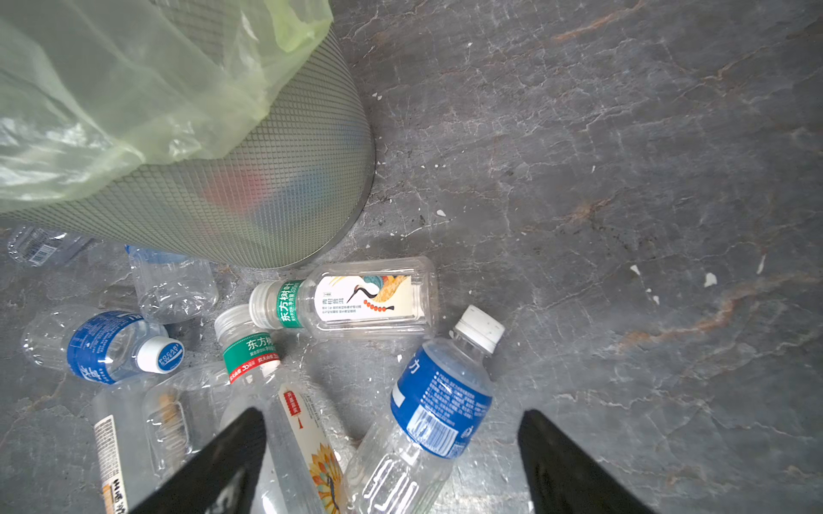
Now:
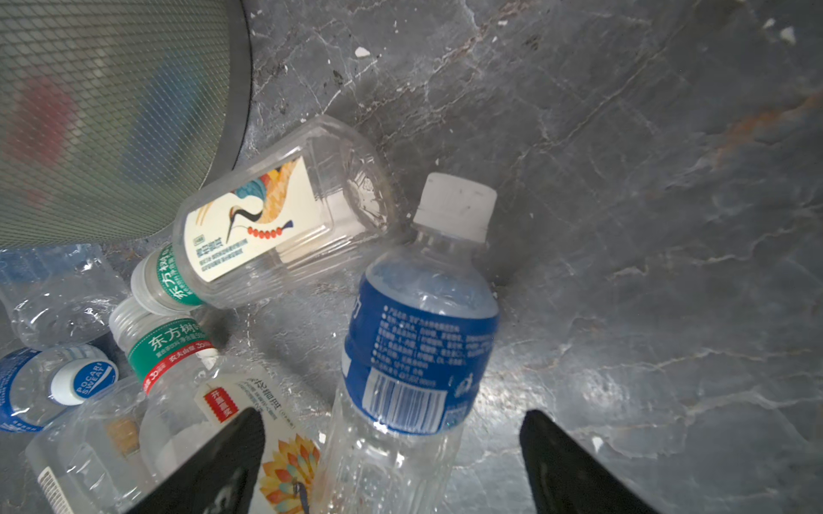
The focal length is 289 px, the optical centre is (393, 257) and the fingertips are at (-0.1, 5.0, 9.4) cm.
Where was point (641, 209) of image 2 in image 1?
[578, 362]
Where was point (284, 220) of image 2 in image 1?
[389, 304]
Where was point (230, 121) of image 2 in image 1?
[350, 220]
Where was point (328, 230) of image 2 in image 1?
[414, 319]
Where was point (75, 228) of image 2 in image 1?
[217, 252]
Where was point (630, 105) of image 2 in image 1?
[581, 303]
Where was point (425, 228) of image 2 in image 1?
[462, 334]
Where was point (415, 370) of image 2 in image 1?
[445, 413]
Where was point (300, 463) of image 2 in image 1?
[330, 464]
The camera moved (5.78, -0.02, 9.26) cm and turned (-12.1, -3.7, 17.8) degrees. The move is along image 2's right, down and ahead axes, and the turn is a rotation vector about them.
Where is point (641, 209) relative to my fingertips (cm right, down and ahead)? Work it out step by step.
Same point in image 1: (578, 362)
Lens distortion: small
With the camera's turn undone = (578, 362) rotated by (12.1, 3.7, -17.8) degrees = (613, 237)
Disparity in x = 613 - 641 = -28 px
Pixels from centre = 613 - 393 = 220 px
Depth = (focal length × move right - pixels from centre × move ahead) / disparity = (289 × 5.78 - 220 × 9.26) / (-28) = (1670.42 - 2037.2) / (-28) = -366.78 / (-28) = 13.1 cm
Right of the camera = (x - centre x) × depth / focal length = (641 - 393) × 13.1 / 289 = 11.2 cm
Down from the camera = (y - centre y) × depth / focal length = (209 - 257) × 13.1 / 289 = -2.2 cm
From the fingertips = (right, down, depth) - fingertips = (11.2, -2.2, 13.1) - (-0.1, 5.0, 9.4) = (11.3, -7.2, 3.7) cm
Would the fingertips close on that exact spot? no
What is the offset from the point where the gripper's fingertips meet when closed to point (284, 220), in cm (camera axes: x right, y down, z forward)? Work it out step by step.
Same point in image 1: (389, 304)
Lens distortion: small
With the camera's turn undone = (389, 304) rotated by (12.1, 3.7, -17.8) degrees = (412, 240)
Disparity in x = 412 - 284 = 128 px
Pixels from centre = 412 - 393 = 19 px
Depth = (focal length × move right - pixels from centre × move ahead) / disparity = (289 × 5.78 - 19 × 9.26) / 128 = (1670.42 - 175.94) / 128 = 1494.48 / 128 = 11.7 cm
Right of the camera = (x - centre x) × depth / focal length = (284 - 393) × 11.7 / 289 = -4.4 cm
Down from the camera = (y - centre y) × depth / focal length = (220 - 257) × 11.7 / 289 = -1.5 cm
From the fingertips = (right, down, depth) - fingertips = (-4.4, -1.5, 11.7) - (-0.1, 5.0, 9.4) = (-4.3, -6.5, 2.3) cm
Would the fingertips close on that exact spot? no
